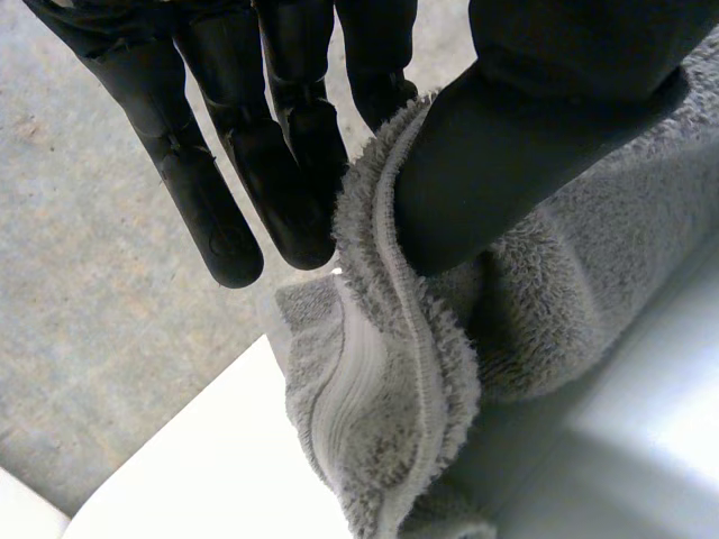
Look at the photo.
From the look of it, pixel (116, 292) is 60.9 cm from the camera.
In camera coordinates, pixel (15, 421) has a depth of 58.0 cm.
Along the camera's viewing axis, pixel (34, 402) is 58.5 cm out.
The camera sees pixel (35, 370) at a depth of 58.3 cm.
The distance separating pixel (116, 292) and pixel (35, 370) is roughly 14.2 cm.
The camera sees pixel (69, 180) at a depth of 58.3 cm.
The distance from the camera to pixel (156, 297) is 62.6 cm.
